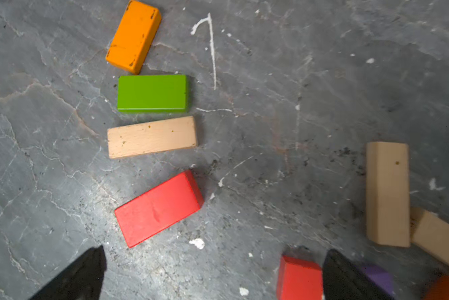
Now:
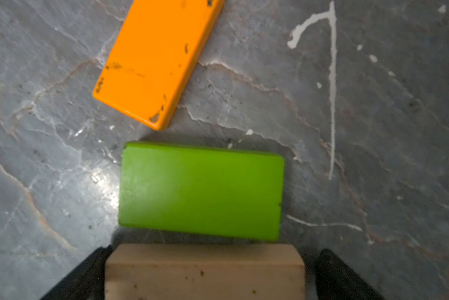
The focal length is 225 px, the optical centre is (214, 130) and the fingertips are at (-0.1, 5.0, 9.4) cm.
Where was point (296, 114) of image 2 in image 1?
[197, 62]
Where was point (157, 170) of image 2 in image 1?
[131, 85]
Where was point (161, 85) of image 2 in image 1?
[133, 50]
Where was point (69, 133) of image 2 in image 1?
[94, 81]
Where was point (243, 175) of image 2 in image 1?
[169, 83]
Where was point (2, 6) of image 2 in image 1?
[64, 30]
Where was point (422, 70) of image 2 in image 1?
[251, 37]
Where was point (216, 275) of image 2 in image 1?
[155, 126]
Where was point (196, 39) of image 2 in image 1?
[147, 32]
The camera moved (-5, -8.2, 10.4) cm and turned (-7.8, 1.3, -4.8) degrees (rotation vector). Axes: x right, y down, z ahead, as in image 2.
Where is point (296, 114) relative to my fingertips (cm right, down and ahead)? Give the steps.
In image 1: (197, 62)
Lens distortion: small
Without the rotation = (197, 62) rotated by (7.8, -1.3, 4.8) degrees = (198, 25)
Parallax in x = 198 - 296 = -98 px
Pixels from centre = 198 - 214 = -16 px
Depth = (focal length · move right - pixels from centre · move ahead) / parallax = (225 · (-5) - (-16) · 10.4) / (-98) = (-1125 - (-166.4)) / (-98) = -958.6 / (-98) = 9.8 cm
Right of the camera = (x - centre x) · depth / focal length = (296 - 214) · 9.8 / 225 = 3.6 cm
Down from the camera = (y - centre y) · depth / focal length = (114 - 130) · 9.8 / 225 = -0.7 cm
From the fingertips = (right, down, depth) - fingertips = (3.6, -0.7, 9.8) - (-0.1, 5.0, 9.4) = (3.7, -5.7, 0.4) cm
Between the fingers? no
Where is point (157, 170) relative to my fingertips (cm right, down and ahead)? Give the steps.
In image 1: (131, 85)
Lens distortion: small, but non-square pixels can throw off triangulation
Estimated depth ≈ 8.3 cm
Right of the camera = (x - centre x) · depth / focal length = (157 - 214) · 8.3 / 225 = -2.1 cm
Down from the camera = (y - centre y) · depth / focal length = (170 - 130) · 8.3 / 225 = 1.5 cm
From the fingertips = (right, down, depth) - fingertips = (-2.1, 1.5, 8.3) - (-0.1, 5.0, 9.4) = (-2.0, -3.5, -1.1) cm
Between the fingers? no
